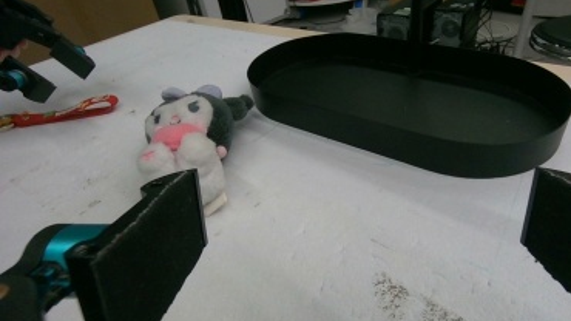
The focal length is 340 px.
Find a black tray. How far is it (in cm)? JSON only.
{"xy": [493, 148], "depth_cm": 21.5}
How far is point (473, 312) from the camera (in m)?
0.161
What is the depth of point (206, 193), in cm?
21.7
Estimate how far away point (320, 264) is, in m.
0.190
